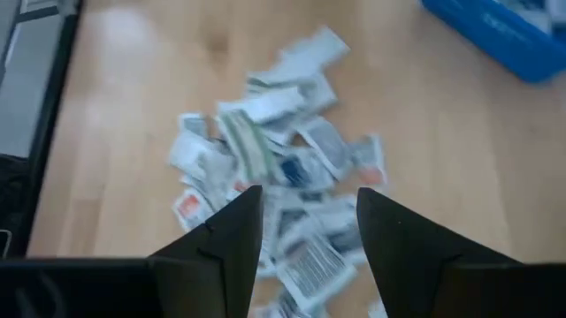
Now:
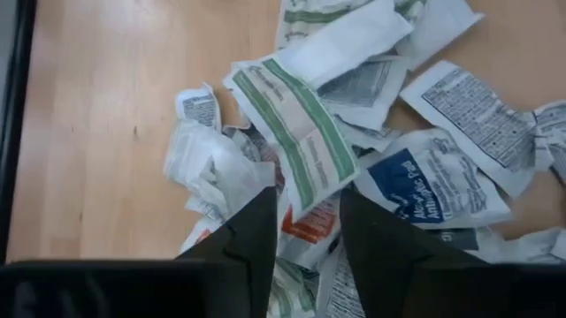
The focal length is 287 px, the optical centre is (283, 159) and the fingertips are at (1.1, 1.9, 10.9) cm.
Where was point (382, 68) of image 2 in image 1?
[291, 116]
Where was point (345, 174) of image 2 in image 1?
[264, 163]
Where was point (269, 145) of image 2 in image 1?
[233, 149]
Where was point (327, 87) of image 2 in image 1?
[265, 124]
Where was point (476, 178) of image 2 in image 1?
[323, 170]
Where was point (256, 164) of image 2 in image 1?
[225, 157]
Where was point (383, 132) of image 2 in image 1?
[286, 145]
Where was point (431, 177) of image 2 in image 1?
[305, 169]
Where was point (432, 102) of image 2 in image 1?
[311, 135]
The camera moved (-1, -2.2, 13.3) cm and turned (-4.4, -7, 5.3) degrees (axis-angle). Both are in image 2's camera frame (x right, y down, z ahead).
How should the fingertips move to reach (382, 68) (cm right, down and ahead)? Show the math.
Same point in image 1: (291, 116)
Lens distortion: small
Corrected for the turn = (291, 116) rotated by (4.4, 7, -5.3) degrees = (322, 90)
Parallax in x = 322 − 382 = -60 px
Pixels from centre = 322 − 283 = 39 px
Depth = (focal length × move right − pixels from centre × move ahead) ÷ parallax = (287 × (-1) − 39 × 13.3) ÷ (-60) = (-287 − 518.7) ÷ (-60) = -805.7 ÷ (-60) = 13.4 cm
Right of the camera = (x − centre x) × depth ÷ focal length = (382 − 283) × 13.4 ÷ 287 = 4.6 cm
Down from the camera = (y − centre y) × depth ÷ focal length = (68 − 159) × 13.4 ÷ 287 = -4.2 cm
From the fingertips = (right, down, depth) − fingertips = (4.6, -4.2, 13.4) − (1.1, 1.9, 10.9) = (3.5, -6.1, 2.5) cm
If I closed now, would that point be between the fingertips? no
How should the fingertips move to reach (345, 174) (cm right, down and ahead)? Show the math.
Same point in image 1: (264, 163)
Lens distortion: small
Corrected for the turn = (264, 163) rotated by (4.4, 7, -5.3) degrees = (299, 141)
Parallax in x = 299 − 345 = -46 px
Pixels from centre = 299 − 283 = 16 px
Depth = (focal length × move right − pixels from centre × move ahead) ÷ parallax = (287 × (-1) − 16 × 13.3) ÷ (-46) = (-287 − 212.8) ÷ (-46) = -499.8 ÷ (-46) = 10.9 cm
Right of the camera = (x − centre x) × depth ÷ focal length = (345 − 283) × 10.9 ÷ 287 = 2.4 cm
Down from the camera = (y − centre y) × depth ÷ focal length = (174 − 159) × 10.9 ÷ 287 = 0.6 cm
From the fingertips = (right, down, depth) − fingertips = (2.4, 0.6, 10.9) − (1.1, 1.9, 10.9) = (1.3, -1.3, 0.0) cm
If I closed now, would that point be between the fingertips? maybe
